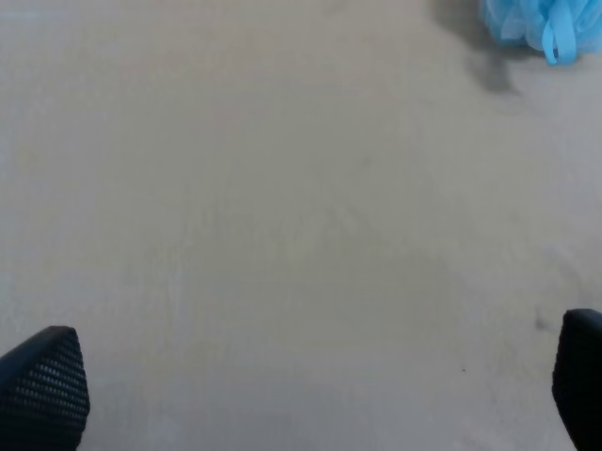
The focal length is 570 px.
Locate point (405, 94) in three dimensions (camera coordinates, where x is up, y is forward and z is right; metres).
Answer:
(0.115, 0.498, 0.088)

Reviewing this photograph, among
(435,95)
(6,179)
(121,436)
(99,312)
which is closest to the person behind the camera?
(121,436)

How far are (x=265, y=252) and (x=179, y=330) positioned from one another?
0.080m

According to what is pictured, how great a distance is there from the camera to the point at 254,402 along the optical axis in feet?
1.150

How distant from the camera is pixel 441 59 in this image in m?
0.523

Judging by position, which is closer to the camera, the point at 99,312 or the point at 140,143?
the point at 99,312

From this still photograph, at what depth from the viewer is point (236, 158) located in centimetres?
45.2

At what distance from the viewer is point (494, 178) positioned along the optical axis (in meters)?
0.452

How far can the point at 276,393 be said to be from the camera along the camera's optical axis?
354 mm

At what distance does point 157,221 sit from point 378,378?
0.627ft

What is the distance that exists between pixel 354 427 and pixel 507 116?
295 mm

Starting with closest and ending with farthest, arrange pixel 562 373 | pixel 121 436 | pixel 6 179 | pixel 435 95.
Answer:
pixel 562 373
pixel 121 436
pixel 6 179
pixel 435 95

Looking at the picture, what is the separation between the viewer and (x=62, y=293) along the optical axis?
0.384 metres

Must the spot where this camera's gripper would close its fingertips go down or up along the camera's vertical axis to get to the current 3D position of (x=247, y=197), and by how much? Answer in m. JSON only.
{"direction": "up", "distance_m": 0.050}

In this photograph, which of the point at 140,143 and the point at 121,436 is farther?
the point at 140,143

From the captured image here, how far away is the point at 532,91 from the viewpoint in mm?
506

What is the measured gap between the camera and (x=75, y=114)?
471mm

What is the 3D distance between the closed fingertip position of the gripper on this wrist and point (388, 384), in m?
0.255

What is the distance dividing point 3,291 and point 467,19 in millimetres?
464

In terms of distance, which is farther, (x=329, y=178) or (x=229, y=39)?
(x=229, y=39)

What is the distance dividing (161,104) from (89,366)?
0.225 meters

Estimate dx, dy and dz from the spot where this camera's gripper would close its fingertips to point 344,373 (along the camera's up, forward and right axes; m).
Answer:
(-0.065, 0.243, 0.022)

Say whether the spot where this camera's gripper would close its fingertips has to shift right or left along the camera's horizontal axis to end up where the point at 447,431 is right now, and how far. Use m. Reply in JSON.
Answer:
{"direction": "right", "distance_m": 0.082}

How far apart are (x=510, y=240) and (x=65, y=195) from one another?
1.077 ft

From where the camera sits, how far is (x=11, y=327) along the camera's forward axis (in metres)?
0.370

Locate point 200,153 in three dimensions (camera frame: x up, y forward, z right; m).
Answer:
(0.058, 0.454, -0.081)

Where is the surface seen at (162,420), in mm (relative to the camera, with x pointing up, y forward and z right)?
(-115, 343, -84)
